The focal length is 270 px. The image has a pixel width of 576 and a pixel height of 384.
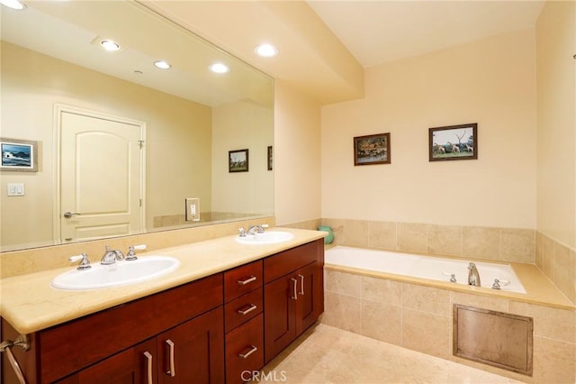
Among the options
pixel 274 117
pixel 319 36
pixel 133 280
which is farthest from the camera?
pixel 274 117

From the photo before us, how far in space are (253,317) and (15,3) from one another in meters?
1.92

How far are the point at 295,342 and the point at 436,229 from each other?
68.6 inches

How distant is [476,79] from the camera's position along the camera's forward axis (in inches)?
98.5

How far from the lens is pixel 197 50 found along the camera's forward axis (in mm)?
1907

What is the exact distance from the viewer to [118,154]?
163 centimetres

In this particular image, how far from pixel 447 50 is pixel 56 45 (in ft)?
10.1

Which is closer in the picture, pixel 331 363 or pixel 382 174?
pixel 331 363

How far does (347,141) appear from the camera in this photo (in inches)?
127

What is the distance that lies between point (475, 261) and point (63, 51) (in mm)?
3370

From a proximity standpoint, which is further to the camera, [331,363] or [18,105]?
[331,363]

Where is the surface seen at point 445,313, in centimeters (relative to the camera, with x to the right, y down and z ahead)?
(112, 87, 192)

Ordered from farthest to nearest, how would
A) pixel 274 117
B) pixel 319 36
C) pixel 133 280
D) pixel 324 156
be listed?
1. pixel 324 156
2. pixel 274 117
3. pixel 319 36
4. pixel 133 280

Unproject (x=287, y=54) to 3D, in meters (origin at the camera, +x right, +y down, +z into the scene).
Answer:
(0.00, -1.06, 2.07)

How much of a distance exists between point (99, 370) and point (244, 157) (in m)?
1.86

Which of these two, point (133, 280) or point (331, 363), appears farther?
point (331, 363)

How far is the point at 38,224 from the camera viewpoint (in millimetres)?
1287

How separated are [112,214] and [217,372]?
1029mm

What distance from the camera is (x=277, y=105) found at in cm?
259

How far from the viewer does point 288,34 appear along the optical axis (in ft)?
5.93

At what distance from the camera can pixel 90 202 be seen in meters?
1.47

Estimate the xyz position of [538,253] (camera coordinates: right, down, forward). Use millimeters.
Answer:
(2071, 509, 2223)

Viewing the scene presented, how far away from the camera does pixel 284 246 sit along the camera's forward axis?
1.77 meters
